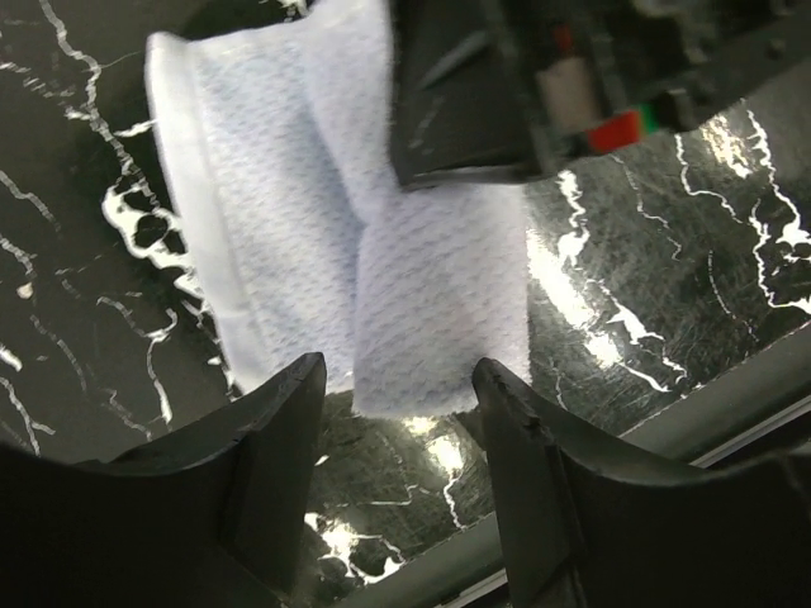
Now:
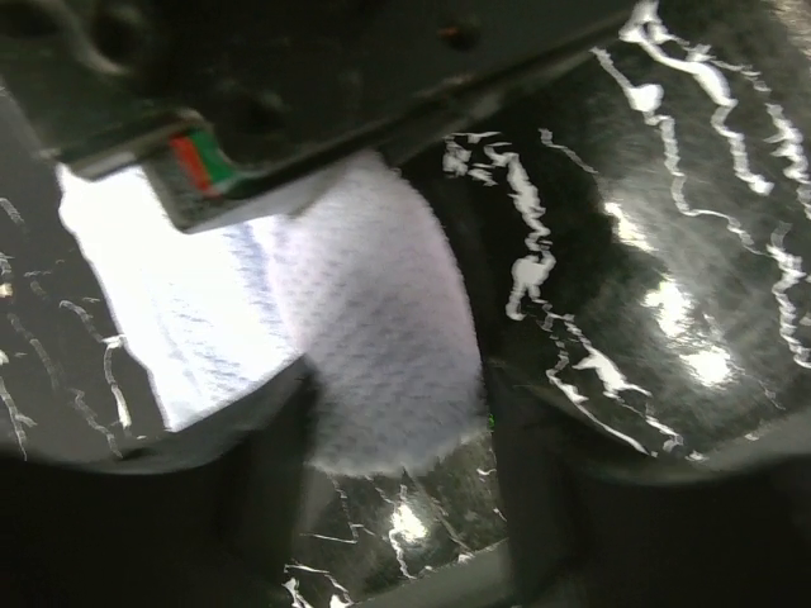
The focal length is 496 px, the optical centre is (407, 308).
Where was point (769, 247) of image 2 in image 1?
[750, 218]
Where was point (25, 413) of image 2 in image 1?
[42, 421]
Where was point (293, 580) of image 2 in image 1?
[348, 550]
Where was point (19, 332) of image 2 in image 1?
[44, 334]
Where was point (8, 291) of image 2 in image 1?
[28, 292]
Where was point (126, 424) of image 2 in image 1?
[168, 419]
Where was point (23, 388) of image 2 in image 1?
[43, 394]
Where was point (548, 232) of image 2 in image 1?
[585, 211]
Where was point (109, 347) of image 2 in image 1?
[154, 342]
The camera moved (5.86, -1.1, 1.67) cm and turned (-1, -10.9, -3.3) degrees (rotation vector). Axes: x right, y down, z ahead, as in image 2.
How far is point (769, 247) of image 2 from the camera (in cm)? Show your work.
Match in image 1: (750, 218)
Lens distortion: small
Without the rotation = (750, 218) rotated by (1, 10.9, 3.3) degrees = (921, 219)
Parallax in x = 921 - 769 = 152 px
Pixels from centre = 921 - 407 = 514 px
Depth = (focal length × move right - pixels from centre × move ahead) / parallax = (496 × 5.86 - 514 × 1.67) / 152 = (2906.56 - 858.38) / 152 = 2048.18 / 152 = 13.5 cm
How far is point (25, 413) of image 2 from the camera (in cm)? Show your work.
Match in image 1: (42, 421)
Lens distortion: small
Without the rotation = (42, 421) rotated by (1, 10.9, 3.3) degrees = (167, 384)
Parallax in x = 167 - 25 = 142 px
Pixels from centre = 167 - 407 = -240 px
Depth = (focal length × move right - pixels from centre × move ahead) / parallax = (496 × 5.86 - (-240) × 1.67) / 142 = (2906.56 - (-400.8)) / 142 = 3307.36 / 142 = 23.3 cm
